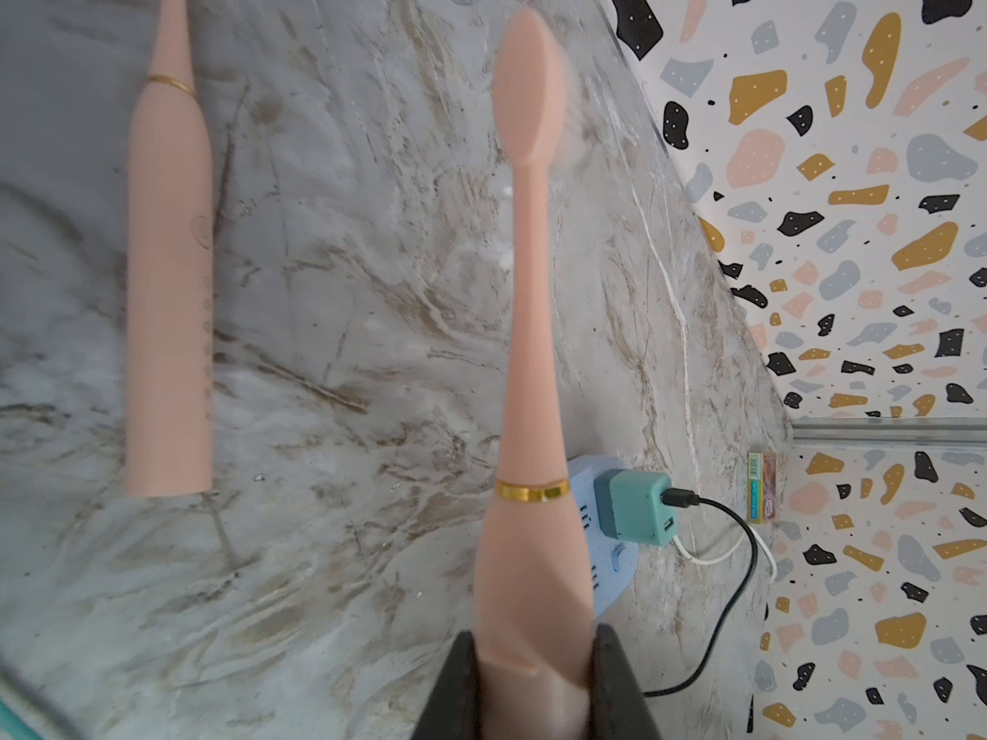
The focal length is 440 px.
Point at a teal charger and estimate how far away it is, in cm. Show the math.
Location: (637, 518)
Endpoints: (598, 508), (673, 508)
Size in pixels = 673 - 598 = 75 px
Physical size ~ 4.8 cm
Depth = focal length * physical size / size in pixels = 440 * 4.8 / 75 = 28.2 cm
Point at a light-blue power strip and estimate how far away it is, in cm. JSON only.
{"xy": [615, 556], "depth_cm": 31.6}
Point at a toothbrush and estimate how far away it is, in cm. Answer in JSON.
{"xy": [168, 144], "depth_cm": 15.1}
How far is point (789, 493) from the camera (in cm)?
76.1
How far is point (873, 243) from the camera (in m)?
0.485
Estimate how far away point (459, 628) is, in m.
0.257
